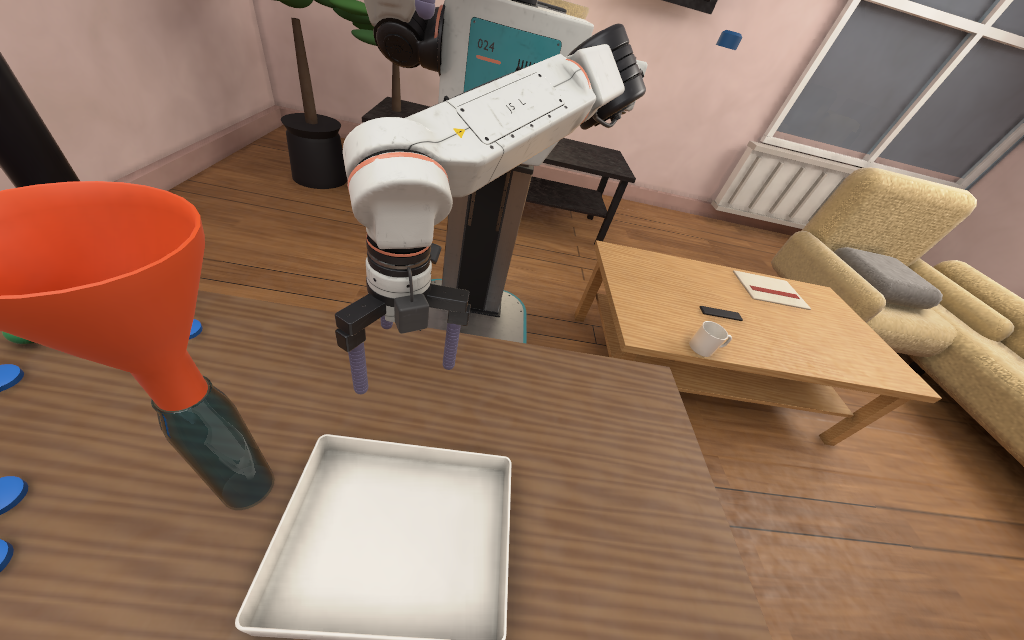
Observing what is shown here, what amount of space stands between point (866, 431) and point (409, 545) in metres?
2.40

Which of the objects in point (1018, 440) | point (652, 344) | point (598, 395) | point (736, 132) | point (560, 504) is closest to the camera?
point (560, 504)

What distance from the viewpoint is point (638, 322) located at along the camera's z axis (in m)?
1.35

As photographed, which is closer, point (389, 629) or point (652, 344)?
point (389, 629)

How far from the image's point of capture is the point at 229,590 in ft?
1.26

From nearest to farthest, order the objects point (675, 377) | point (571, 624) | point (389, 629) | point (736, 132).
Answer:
point (389, 629)
point (571, 624)
point (675, 377)
point (736, 132)

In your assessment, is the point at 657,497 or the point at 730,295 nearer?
the point at 657,497

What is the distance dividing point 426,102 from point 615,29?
302.0 centimetres

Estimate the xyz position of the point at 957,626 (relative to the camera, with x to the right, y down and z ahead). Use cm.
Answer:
(153.1, 105.4, 124.0)

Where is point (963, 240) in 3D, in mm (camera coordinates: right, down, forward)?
(4086, -719, 3264)

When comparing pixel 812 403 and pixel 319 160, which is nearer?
pixel 812 403

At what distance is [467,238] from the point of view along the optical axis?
1273mm

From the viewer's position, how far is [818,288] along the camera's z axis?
1869 mm

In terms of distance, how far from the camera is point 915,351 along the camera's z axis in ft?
6.60

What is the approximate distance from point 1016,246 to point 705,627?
4698 mm

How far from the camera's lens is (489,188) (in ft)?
3.77

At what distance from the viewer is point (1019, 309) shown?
193.1 centimetres

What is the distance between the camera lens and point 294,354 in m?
0.61

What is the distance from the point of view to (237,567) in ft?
1.31

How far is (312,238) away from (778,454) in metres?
2.60

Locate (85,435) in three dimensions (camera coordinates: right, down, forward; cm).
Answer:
(-54.6, 14.8, 46.2)

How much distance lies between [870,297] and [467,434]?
2294 millimetres

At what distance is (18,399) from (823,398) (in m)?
2.40
